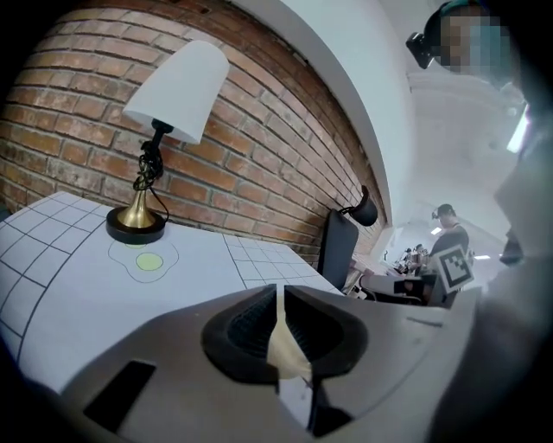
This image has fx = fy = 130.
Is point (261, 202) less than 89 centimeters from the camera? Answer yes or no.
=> Yes.
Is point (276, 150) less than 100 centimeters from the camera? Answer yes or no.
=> Yes.
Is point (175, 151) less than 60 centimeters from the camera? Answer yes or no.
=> Yes.
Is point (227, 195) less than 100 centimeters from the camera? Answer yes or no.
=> Yes.
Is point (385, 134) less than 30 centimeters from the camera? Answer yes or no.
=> No.
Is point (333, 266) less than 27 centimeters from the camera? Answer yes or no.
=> No.
